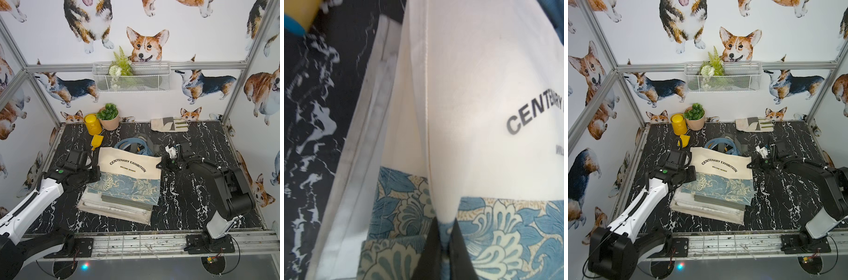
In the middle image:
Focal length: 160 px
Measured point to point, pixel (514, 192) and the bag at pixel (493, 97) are 6.7 cm apart.
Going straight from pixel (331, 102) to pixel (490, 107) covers 19.0 cm.
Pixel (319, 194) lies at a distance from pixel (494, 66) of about 22.5 cm.
